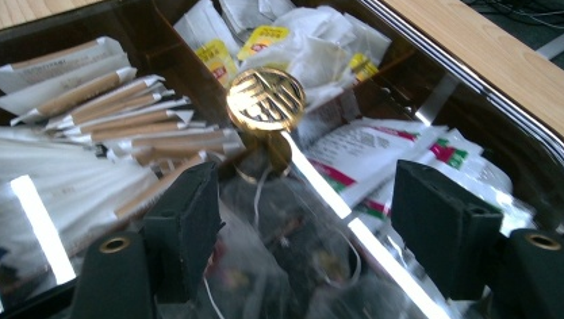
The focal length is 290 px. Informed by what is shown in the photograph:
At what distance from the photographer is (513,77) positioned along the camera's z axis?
0.27 metres

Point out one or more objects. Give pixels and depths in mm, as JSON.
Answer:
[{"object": "round gold lid knob", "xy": [265, 100], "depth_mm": 143}]

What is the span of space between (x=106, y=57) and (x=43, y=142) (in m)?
0.06

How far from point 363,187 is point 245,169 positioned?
0.06 m

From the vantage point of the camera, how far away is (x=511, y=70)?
10.75 inches

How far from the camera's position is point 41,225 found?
0.386 feet

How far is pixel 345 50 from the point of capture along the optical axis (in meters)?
0.19

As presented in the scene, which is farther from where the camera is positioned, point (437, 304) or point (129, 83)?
point (129, 83)

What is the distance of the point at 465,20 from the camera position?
30.4cm

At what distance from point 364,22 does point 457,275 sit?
19.0 cm

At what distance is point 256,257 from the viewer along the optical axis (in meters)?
0.12

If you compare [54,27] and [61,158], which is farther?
[54,27]

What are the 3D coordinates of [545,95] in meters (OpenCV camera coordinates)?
(0.235, -0.057, 0.261)

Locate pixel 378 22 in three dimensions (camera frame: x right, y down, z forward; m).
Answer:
(0.067, -0.096, 0.204)

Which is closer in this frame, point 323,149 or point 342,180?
point 342,180

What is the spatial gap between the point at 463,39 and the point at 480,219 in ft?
0.96

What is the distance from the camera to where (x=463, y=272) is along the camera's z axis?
70 mm

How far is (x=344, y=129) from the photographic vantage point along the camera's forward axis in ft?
0.65
